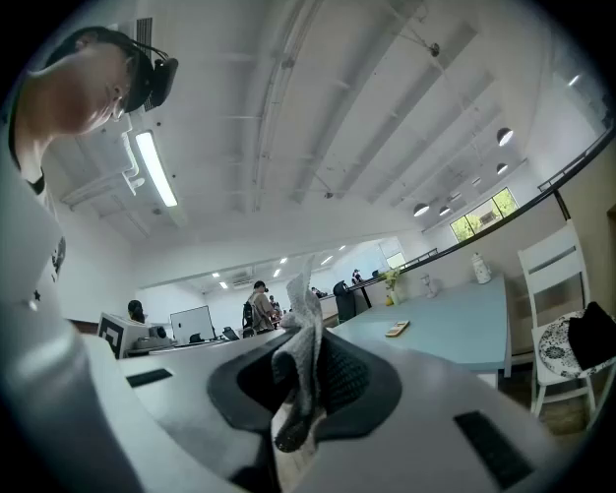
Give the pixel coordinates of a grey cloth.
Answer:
(303, 343)

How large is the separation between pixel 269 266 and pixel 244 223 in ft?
8.369

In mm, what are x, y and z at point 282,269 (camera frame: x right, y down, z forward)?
(-939, 844, 5469)

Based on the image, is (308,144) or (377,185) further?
(377,185)

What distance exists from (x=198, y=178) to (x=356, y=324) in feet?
10.281

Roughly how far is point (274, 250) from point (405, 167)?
440.8 cm

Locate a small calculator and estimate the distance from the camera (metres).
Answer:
(398, 329), 0.607 metres

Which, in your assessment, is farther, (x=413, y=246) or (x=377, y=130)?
(x=413, y=246)

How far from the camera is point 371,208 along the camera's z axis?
4.924m

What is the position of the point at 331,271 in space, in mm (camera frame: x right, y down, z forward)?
(832, 888, 5271)

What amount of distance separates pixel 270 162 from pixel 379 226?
3900 millimetres

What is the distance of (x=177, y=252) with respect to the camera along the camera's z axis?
95.48 inches

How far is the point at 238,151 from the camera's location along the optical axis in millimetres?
2089

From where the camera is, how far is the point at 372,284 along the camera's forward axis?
145.7 cm

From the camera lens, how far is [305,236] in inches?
139.77

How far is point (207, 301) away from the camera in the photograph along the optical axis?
4.838 meters

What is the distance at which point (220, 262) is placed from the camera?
2.681m

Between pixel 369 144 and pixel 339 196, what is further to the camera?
pixel 339 196

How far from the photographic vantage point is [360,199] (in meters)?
4.904
